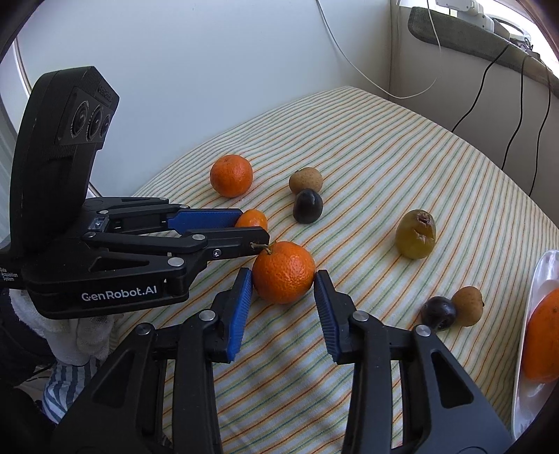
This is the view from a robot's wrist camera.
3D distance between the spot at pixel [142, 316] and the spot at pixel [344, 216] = 183 mm
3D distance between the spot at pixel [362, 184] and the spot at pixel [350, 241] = 62 mm
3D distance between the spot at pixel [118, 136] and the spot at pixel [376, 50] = 484 mm
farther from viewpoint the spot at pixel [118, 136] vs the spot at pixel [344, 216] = the spot at pixel [118, 136]
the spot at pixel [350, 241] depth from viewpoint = 151 mm
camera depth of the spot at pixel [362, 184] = 182 mm
